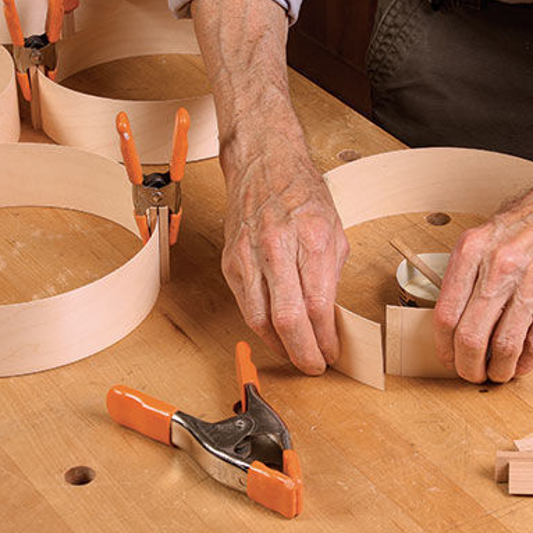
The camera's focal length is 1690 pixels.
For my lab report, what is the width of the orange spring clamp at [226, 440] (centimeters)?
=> 10
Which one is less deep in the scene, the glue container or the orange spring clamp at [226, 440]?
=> orange spring clamp
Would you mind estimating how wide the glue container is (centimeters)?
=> 5
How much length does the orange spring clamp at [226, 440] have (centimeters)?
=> 15
